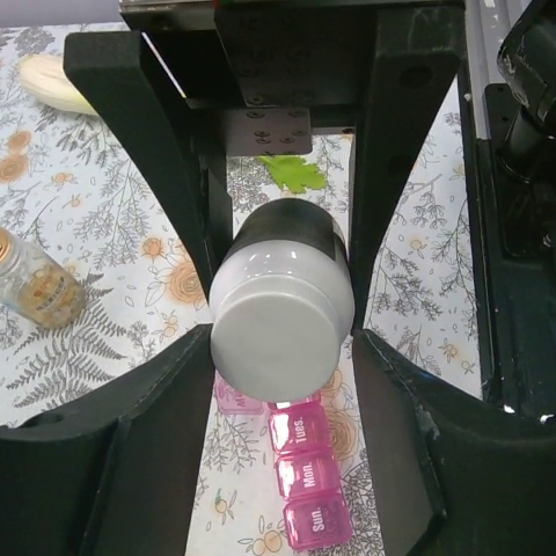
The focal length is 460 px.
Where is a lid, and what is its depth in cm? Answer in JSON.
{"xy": [276, 342], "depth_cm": 13.3}
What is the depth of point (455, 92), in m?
0.46
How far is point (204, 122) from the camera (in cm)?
16.6
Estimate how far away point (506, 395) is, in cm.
32.4
